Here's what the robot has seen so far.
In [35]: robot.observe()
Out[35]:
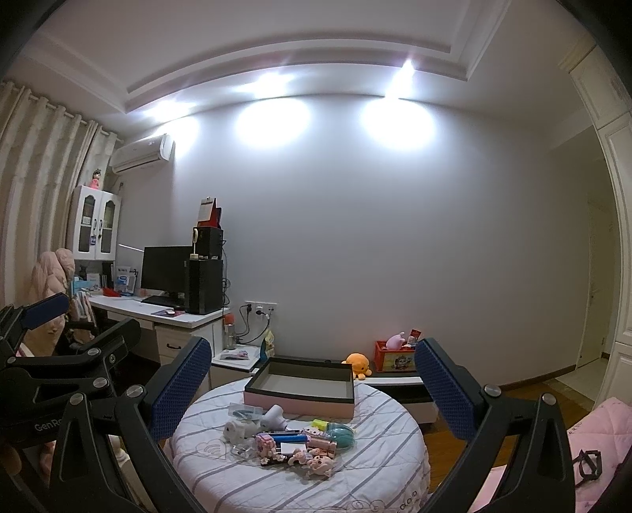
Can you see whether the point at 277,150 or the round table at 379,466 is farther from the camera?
The point at 277,150
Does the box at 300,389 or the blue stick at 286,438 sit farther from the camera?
The box
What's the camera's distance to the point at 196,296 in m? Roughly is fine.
About 1.5 m
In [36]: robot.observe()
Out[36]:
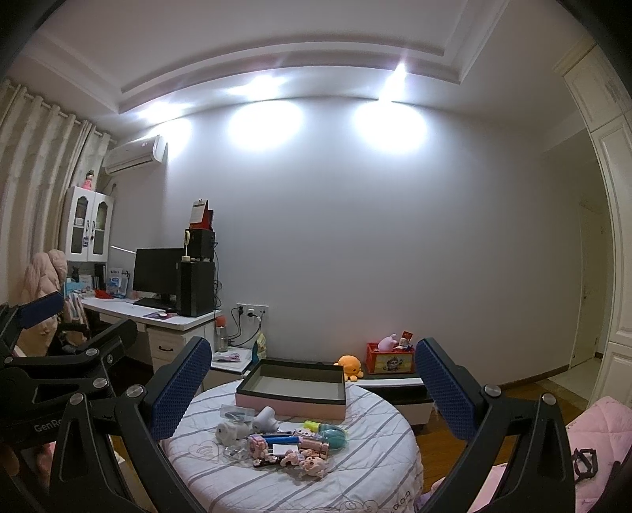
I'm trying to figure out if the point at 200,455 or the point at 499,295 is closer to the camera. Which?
The point at 200,455
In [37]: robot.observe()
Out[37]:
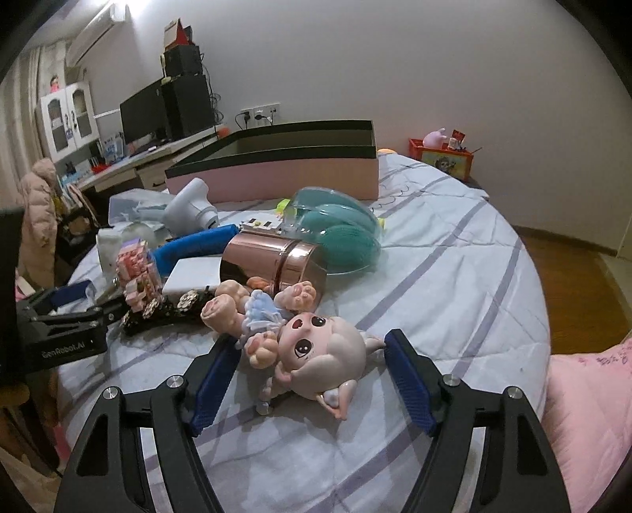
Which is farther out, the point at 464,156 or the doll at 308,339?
The point at 464,156
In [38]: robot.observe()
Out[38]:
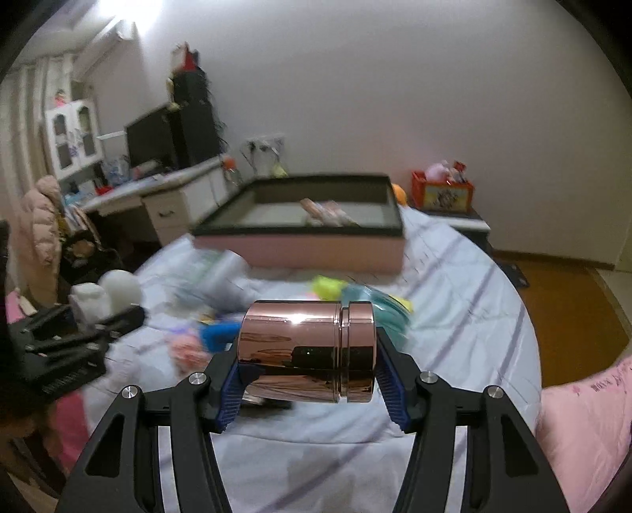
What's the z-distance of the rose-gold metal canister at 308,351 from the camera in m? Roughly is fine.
About 0.1 m
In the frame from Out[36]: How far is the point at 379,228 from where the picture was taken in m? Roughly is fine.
About 1.7 m
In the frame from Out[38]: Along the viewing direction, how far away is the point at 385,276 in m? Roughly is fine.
About 0.3 m
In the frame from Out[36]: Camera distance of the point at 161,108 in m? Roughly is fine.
About 1.6 m
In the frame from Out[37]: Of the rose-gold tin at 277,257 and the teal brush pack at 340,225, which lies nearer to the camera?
The rose-gold tin
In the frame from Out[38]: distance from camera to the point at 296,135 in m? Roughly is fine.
About 1.2 m
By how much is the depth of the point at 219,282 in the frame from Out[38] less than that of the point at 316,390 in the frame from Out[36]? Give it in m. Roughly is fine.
0.4 m
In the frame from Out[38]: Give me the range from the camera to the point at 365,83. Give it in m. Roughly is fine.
About 1.0 m
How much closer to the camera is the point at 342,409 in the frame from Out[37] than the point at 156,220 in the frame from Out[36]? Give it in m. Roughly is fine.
1.7 m
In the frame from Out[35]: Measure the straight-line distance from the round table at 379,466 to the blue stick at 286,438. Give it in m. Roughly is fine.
About 0.2 m
